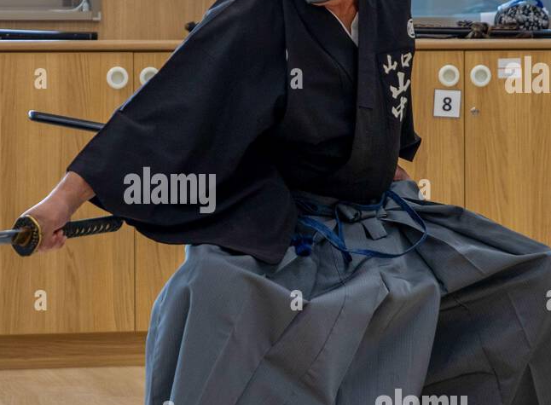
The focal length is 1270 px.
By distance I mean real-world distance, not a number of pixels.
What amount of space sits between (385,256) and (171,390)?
0.49m

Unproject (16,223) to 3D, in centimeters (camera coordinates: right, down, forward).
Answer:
(-40, 3, 195)

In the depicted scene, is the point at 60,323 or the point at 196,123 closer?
the point at 196,123

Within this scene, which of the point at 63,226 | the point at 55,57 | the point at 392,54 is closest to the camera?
the point at 63,226

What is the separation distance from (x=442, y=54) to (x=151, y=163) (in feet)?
6.40

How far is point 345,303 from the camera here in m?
2.15

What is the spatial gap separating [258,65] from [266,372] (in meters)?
0.56

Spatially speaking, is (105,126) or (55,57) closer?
(105,126)

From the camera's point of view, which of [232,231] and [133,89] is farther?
[133,89]

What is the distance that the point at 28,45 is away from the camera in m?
3.68

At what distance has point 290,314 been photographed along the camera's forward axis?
2109 millimetres

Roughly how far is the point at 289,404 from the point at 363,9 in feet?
2.53

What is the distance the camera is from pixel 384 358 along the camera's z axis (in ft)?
7.19

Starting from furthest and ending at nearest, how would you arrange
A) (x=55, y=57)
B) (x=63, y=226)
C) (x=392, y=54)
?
(x=55, y=57)
(x=392, y=54)
(x=63, y=226)

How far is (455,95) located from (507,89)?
17 centimetres

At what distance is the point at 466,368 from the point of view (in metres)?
2.36

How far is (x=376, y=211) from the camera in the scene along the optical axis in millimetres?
2429

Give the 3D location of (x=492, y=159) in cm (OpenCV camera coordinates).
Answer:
(66, -13, 397)

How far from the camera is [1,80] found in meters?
3.66

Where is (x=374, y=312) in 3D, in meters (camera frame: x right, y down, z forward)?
(0.17, 0.19, 2.19)

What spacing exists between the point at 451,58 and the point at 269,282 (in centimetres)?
201

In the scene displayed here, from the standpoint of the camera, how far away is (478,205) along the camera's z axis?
3962 millimetres

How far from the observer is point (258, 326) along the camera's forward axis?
2079 mm
